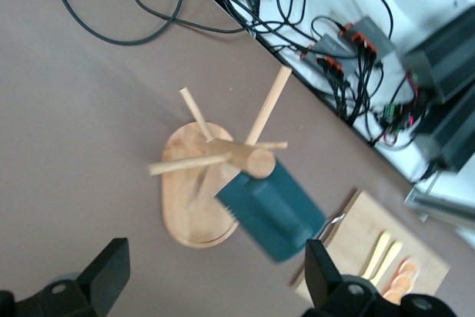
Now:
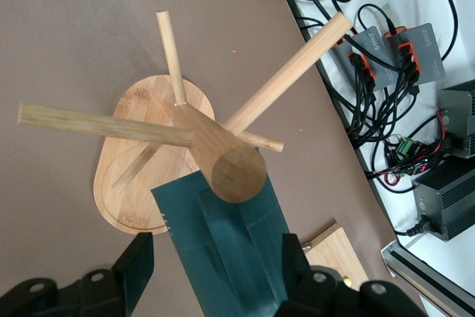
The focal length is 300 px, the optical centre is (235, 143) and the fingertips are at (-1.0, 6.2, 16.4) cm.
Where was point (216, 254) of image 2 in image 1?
[266, 216]
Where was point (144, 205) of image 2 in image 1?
[204, 223]
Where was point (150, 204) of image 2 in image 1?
[209, 221]
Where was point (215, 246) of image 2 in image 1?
[264, 211]
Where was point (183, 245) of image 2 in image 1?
[247, 219]
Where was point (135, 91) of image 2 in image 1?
[172, 142]
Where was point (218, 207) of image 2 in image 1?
[258, 187]
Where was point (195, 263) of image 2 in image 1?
[257, 227]
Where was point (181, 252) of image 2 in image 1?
[245, 225]
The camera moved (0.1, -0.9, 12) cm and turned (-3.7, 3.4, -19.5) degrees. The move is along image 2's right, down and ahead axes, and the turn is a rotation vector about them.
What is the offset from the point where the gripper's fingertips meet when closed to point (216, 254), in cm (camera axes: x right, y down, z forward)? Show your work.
In image 1: (266, 216)
Lens distortion: small
Without the rotation = (266, 216) rotated by (3.7, -3.4, 19.5) degrees = (226, 199)
Parallax in y = 199 - 254 = -55 px
Pixels from centre = 199 - 143 = 56 px
Depth = (focal length * move down - pixels from centre * move ahead) / parallax = (300 * (-0.9) - 56 * 12) / (-55) = (-270 - 672) / (-55) = -942 / (-55) = 17.1 cm
Right of the camera = (x - centre x) * depth / focal length = (216 - 235) * 17.1 / 300 = -1.1 cm
Down from the camera = (y - centre y) * depth / focal length = (254 - 143) * 17.1 / 300 = 6.3 cm
Offset = (right, down, depth) - fingertips = (-1.1, 6.3, 17.1) - (-1.0, 6.2, 16.4) = (-0.1, 0.1, 0.7) cm
Between the fingers? maybe
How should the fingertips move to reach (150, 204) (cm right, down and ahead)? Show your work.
In image 1: (209, 221)
Lens distortion: small
Without the rotation = (209, 221) rotated by (3.7, -3.4, 19.5) degrees = (170, 186)
Parallax in x = 170 - 150 = 20 px
Pixels from centre = 170 - 235 = -65 px
Depth = (focal length * move right - pixels from centre * move ahead) / parallax = (300 * 0.1 - (-65) * 12) / 20 = (30 - (-780)) / 20 = 810 / 20 = 40.5 cm
Right of the camera = (x - centre x) * depth / focal length = (150 - 235) * 40.5 / 300 = -11.5 cm
Down from the camera = (y - centre y) * depth / focal length = (204 - 143) * 40.5 / 300 = 8.2 cm
Offset = (right, down, depth) - fingertips = (-11.5, 8.2, 40.5) - (-1.0, 6.2, 16.4) = (-10.5, 2.0, 24.1) cm
Between the fingers? no
